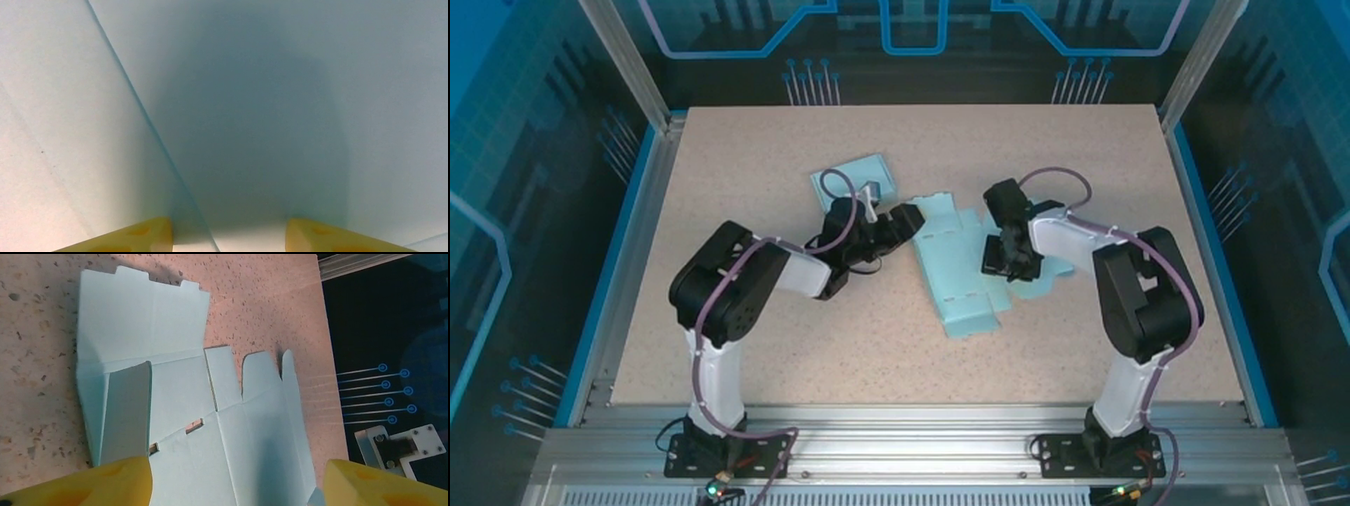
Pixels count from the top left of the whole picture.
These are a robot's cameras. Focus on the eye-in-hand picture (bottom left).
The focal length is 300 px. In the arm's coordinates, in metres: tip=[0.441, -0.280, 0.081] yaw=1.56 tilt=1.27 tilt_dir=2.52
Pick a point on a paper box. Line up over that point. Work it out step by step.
Paper box: pixel (241, 441)
Going straight down, the gripper lands at: (97, 478)
Error right in the picture ≈ 0.124 m
Error up in the picture ≈ 0.035 m
Picture right, in the arm's axes = (cos(yaw), sin(yaw)) = (cos(1.56), sin(1.56)) = (0.011, 1.000)
Picture up, in the arm's axes = (-sin(yaw), cos(yaw)) = (-1.000, 0.011)
Move = error right × picture right + error up × picture up = 0.124 × (0.011, 1.000) + 0.035 × (-1.000, 0.011) = (-0.034, 0.124) m
Target = tip + move = (0.441, -0.280) + (-0.034, 0.124) = (0.407, -0.156) m
Length of the move = √((-0.034)² + 0.124²) = 0.129 m
Lined up before moving (within 0.02 m)? 0.129 ≥ 0.02, so no
